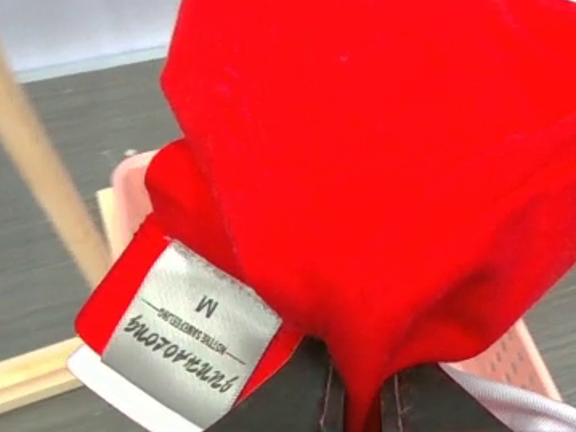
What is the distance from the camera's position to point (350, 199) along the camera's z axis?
11.1 centimetres

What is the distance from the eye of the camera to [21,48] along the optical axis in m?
0.66

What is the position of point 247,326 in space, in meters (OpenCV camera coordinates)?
(-0.008, 0.025, 0.156)

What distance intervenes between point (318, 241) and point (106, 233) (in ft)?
1.48

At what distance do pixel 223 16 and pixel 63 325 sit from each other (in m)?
0.42

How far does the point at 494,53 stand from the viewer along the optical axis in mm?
117

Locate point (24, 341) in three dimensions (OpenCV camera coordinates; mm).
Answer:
(-178, 86, 497)

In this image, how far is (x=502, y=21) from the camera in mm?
120

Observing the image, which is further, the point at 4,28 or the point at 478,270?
the point at 4,28

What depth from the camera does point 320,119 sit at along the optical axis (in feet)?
0.38

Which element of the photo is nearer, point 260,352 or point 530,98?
point 530,98

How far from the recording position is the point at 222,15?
0.412 ft

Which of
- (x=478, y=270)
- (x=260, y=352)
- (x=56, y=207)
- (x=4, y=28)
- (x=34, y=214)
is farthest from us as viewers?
(x=4, y=28)

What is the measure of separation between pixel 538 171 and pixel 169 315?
0.09 m

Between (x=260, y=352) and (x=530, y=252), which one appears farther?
(x=260, y=352)

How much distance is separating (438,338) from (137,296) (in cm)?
8.0

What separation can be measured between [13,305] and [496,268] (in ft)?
1.53

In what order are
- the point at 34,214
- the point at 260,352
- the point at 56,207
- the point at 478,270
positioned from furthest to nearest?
the point at 34,214 > the point at 56,207 > the point at 260,352 > the point at 478,270

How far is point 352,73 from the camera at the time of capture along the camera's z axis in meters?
0.12

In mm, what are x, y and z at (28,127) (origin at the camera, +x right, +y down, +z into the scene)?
(-102, -35, 291)

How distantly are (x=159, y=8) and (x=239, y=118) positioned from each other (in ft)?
1.87

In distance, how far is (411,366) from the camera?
0.340ft

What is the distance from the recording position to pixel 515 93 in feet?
0.38
